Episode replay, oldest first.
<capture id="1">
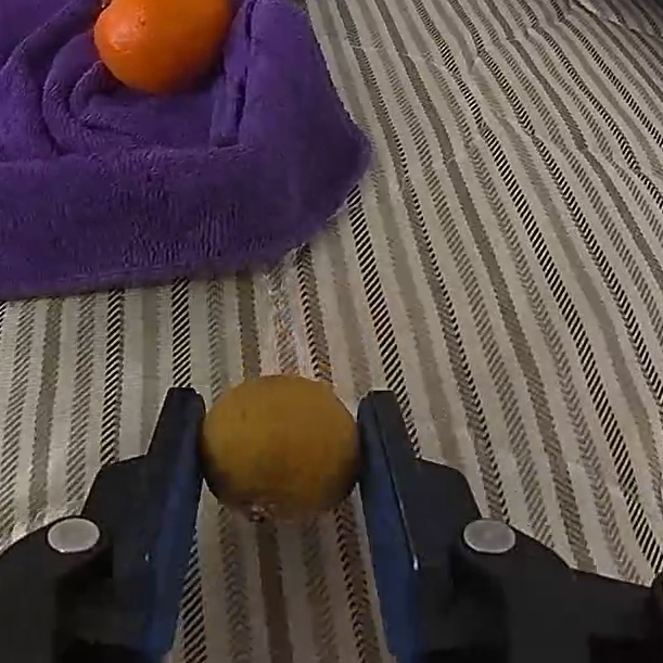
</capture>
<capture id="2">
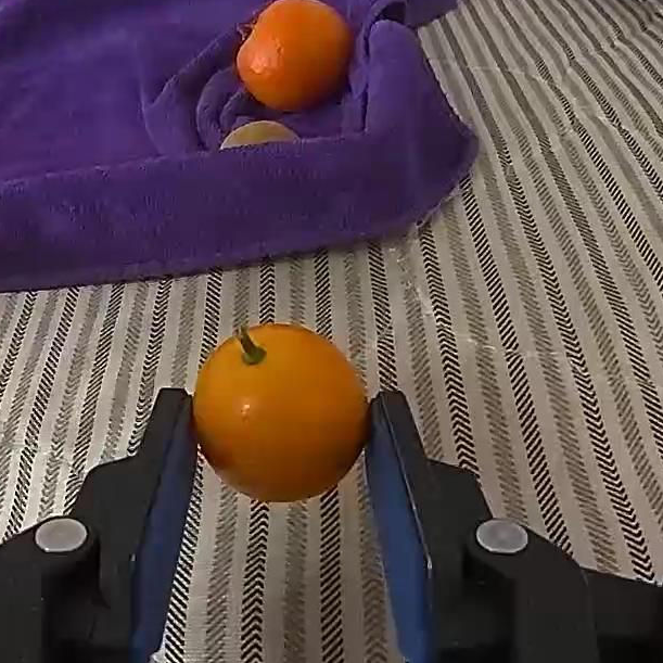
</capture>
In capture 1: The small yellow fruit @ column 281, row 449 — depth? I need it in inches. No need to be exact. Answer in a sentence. It's about 4 inches away.
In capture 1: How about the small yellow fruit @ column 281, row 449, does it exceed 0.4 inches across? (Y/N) Y.
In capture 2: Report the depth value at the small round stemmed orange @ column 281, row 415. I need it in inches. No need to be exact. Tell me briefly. Roughly 4 inches.
